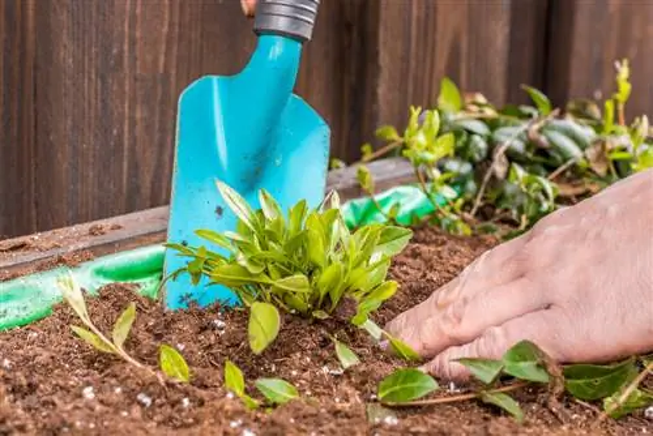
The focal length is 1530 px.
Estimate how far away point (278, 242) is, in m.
0.739
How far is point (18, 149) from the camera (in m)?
0.939
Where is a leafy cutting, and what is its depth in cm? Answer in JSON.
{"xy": [295, 263], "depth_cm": 73.2}
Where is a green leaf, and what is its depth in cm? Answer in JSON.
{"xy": [597, 379], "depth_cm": 69.7}
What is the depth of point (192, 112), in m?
0.894
